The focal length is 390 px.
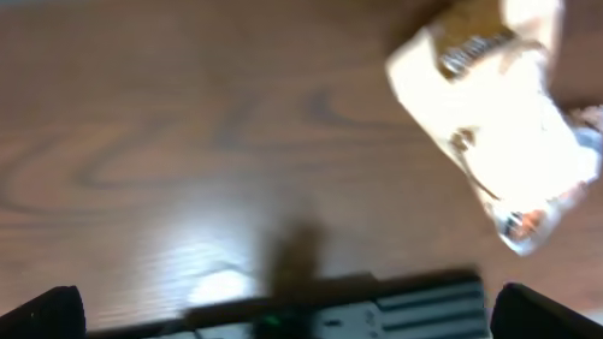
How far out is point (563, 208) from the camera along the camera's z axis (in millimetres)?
378

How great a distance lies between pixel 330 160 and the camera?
0.372m

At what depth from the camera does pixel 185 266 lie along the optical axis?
380 millimetres

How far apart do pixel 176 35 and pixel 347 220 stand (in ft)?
0.778

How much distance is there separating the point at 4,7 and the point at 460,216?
47.4cm

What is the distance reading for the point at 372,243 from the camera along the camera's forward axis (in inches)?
14.96

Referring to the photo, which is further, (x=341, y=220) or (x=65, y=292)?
(x=341, y=220)

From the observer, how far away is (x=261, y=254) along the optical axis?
380 mm

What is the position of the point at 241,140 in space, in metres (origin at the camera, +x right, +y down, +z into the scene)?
(-0.057, -0.028, 0.370)

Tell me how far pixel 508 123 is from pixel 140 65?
33.8 centimetres

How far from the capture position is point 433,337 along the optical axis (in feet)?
1.210

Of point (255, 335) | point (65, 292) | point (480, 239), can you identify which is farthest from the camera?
point (480, 239)

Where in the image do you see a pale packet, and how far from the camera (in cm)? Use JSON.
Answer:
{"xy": [503, 142], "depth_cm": 35.1}

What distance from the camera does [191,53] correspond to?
362 millimetres

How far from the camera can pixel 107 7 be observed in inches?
14.07

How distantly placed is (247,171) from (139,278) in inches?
6.04

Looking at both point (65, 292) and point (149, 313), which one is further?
point (149, 313)

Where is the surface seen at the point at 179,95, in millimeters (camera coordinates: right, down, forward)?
(-115, -70, 365)
